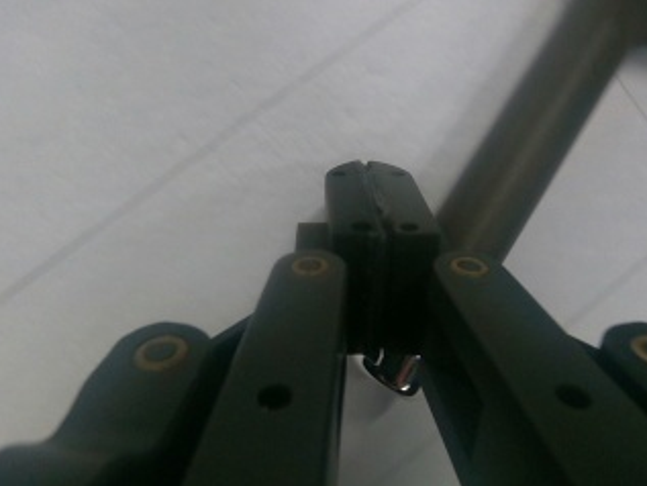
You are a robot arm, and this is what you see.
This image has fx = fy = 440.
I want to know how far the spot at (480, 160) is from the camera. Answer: approximately 0.111 metres
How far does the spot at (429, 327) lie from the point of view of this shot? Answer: approximately 0.082 metres
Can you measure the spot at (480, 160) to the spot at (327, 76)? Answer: approximately 0.044 metres
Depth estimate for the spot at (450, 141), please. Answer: approximately 0.114 metres
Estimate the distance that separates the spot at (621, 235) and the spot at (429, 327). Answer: approximately 0.072 metres
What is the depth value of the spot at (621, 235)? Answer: approximately 0.117 metres
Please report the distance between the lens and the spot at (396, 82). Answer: approximately 0.113 metres
